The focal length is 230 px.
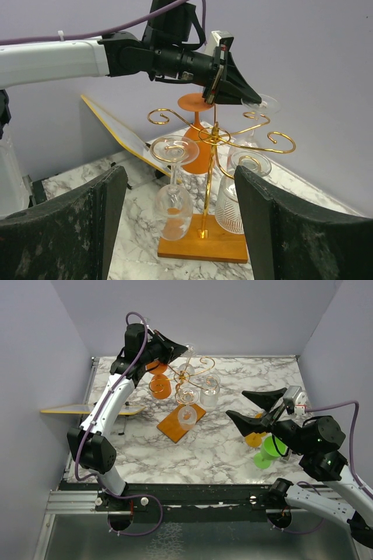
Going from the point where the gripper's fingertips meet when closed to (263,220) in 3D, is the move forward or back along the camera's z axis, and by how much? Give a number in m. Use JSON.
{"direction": "back", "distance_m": 0.058}

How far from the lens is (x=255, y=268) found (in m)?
0.103

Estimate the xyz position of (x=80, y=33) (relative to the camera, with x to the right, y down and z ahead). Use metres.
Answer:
(-0.312, -0.315, 0.655)

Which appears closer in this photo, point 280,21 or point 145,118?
point 280,21

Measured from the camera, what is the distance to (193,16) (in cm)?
36.9

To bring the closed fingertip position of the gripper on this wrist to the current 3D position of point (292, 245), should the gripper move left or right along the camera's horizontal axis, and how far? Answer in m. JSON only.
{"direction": "right", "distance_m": 0.036}

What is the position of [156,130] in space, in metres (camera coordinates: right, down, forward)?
(-0.140, -0.050, 1.011)

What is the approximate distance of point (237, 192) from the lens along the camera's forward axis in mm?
140

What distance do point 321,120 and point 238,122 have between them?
33.4cm

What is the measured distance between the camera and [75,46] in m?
0.336

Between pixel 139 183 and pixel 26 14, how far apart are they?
1.789 feet

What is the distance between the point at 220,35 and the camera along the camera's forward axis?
1.477 feet

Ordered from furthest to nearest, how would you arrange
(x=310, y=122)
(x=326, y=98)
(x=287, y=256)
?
(x=310, y=122) → (x=326, y=98) → (x=287, y=256)

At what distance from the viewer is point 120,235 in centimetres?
58.7

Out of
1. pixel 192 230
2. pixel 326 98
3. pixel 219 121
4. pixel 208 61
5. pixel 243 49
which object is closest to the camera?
pixel 208 61

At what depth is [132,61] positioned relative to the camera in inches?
14.56

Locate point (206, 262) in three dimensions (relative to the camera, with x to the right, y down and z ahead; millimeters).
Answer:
(43, 284, 535)

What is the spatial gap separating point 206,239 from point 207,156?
0.214 meters

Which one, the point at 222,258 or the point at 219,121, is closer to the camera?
the point at 222,258

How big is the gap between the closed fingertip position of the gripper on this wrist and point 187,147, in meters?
0.183

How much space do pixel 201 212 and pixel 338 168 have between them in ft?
1.419

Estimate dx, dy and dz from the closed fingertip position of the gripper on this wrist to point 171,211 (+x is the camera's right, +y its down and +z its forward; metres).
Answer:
(-0.021, 0.090, 0.214)

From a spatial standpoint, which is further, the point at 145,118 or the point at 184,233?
the point at 145,118

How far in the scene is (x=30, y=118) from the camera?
678 mm

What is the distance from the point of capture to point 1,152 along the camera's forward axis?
377mm

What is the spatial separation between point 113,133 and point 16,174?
20.3 centimetres

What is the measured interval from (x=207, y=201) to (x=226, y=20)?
25.30 inches
